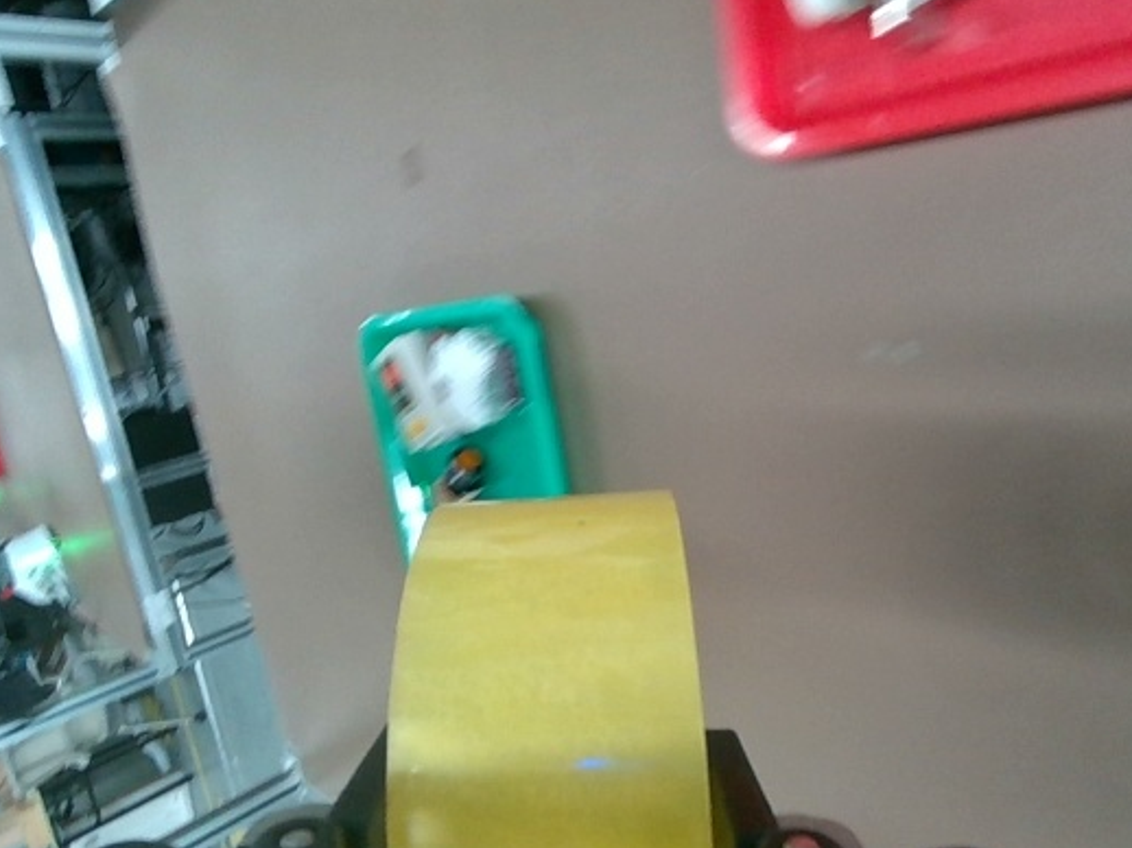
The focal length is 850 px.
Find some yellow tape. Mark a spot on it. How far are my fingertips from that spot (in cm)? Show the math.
Where the fingertips would meet: pixel (570, 770), depth ≈ 16.4 cm
Yellow tape: pixel (549, 825), depth ≈ 12.4 cm
Ahead = object depth − fingertip depth = 12.4 − 16.4 = -4.0 cm
Right of the fingertips ≈ 0.0 cm
Down from the fingertips ≈ -0.7 cm
Total distance = √(ahead² + right² + down²) = √((-4.0)² + 0.0² + (-0.7)²) = 4.1 cm
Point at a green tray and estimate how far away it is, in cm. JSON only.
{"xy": [521, 446], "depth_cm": 75.6}
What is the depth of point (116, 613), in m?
2.07
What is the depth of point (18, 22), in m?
1.09
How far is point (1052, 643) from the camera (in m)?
0.49
